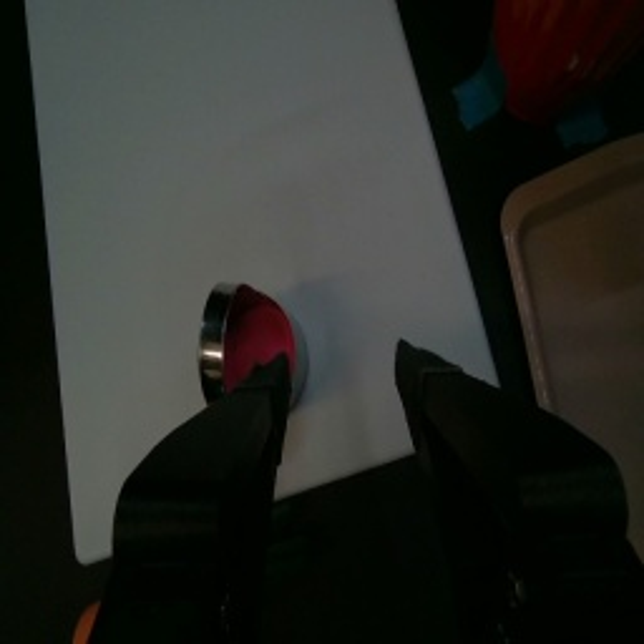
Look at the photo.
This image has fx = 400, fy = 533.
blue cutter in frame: no
